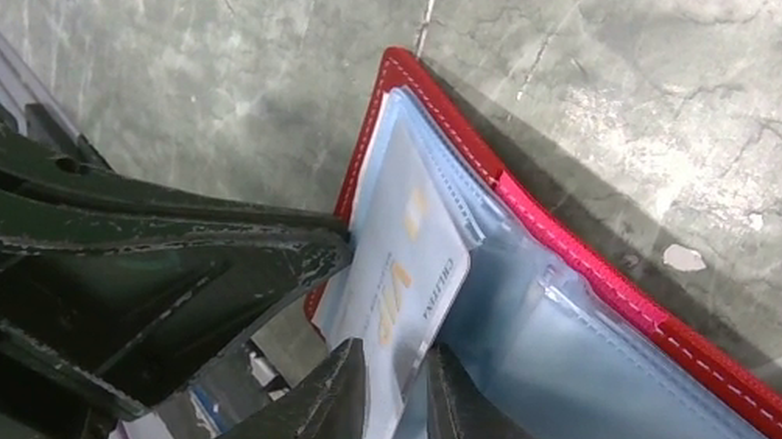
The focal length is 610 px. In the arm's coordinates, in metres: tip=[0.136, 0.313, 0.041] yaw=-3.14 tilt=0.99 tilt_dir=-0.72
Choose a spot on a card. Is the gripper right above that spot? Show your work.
Card: pixel (404, 282)
Going straight down, the gripper lands at: (413, 348)
Offset right in the picture ≈ -0.008 m
Offset up in the picture ≈ 0.015 m
Picture right, in the arm's axes = (cos(yaw), sin(yaw)) = (cos(-3.14), sin(-3.14)) = (-1.000, -0.002)
Picture up, in the arm's axes = (-sin(yaw), cos(yaw)) = (0.002, -1.000)
Move = offset right · picture right + offset up · picture up = -0.008 · (-1.000, -0.002) + 0.015 · (0.002, -1.000) = (0.008, -0.015) m
Goal = tip + move = (0.136, 0.313) + (0.008, -0.015) = (0.144, 0.298) m
Length of the move = √(0.008² + (-0.015)²) = 0.017 m
Lined up (within 0.02 m)? 0.017 < 0.02, so yes
